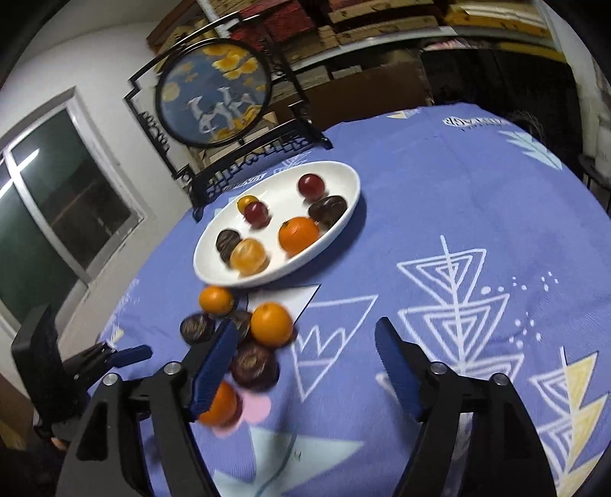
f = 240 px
Q: Which is further off, the spot at pixel [226, 341] or the spot at pixel [160, 386]?
[a] the spot at pixel [160, 386] [b] the spot at pixel [226, 341]
A: b
Q: Work out how far the spot at pixel [408, 80] is from the spot at pixel [455, 172].
[a] 167.7 inches [b] 39.3 inches [c] 81.2 inches
A: b
Q: the camera and the spot at pixel [298, 299] less than 3.9 inches apart?
[a] No [b] Yes
A: a
